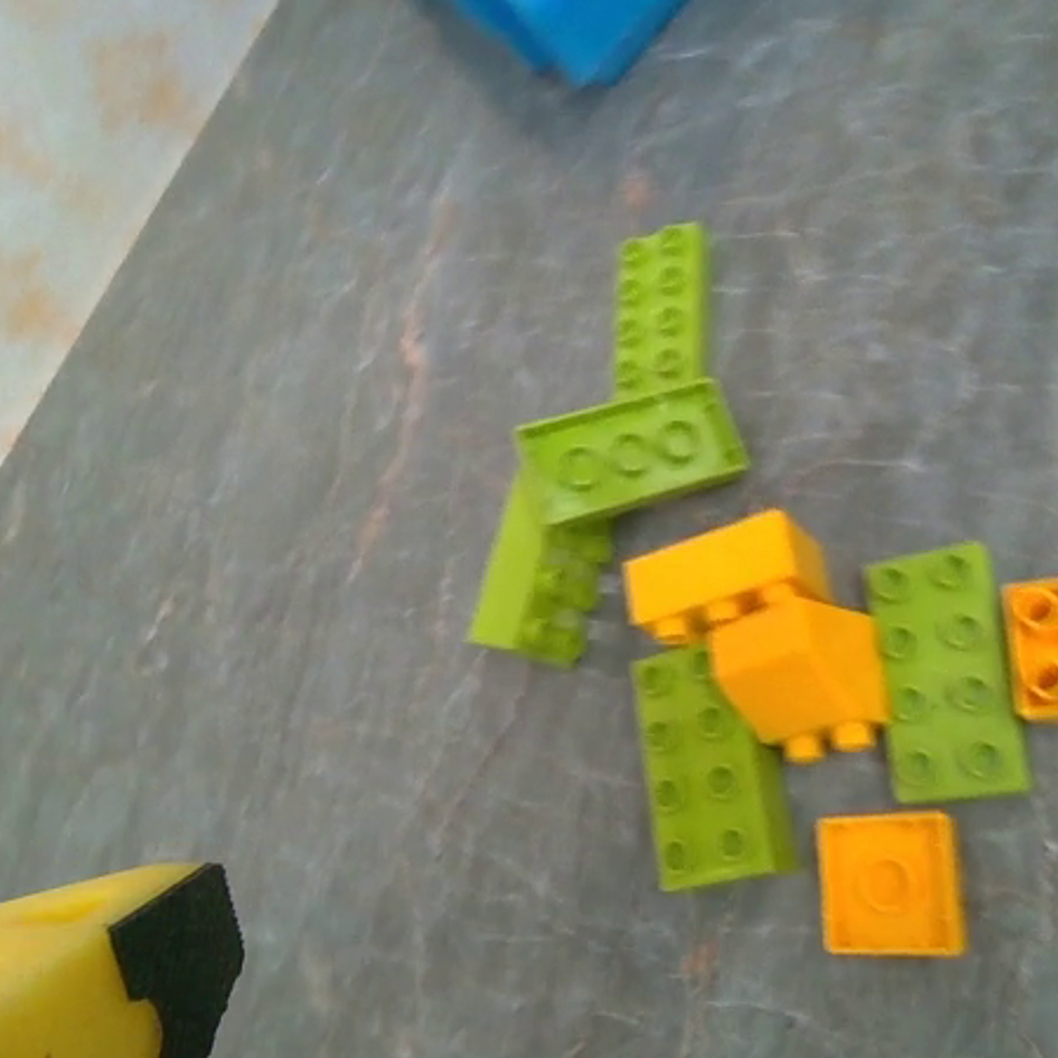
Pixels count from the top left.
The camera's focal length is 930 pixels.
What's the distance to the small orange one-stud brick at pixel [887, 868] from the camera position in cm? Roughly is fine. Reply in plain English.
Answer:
It's about 22cm away.
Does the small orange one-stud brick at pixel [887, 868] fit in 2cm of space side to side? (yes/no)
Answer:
no
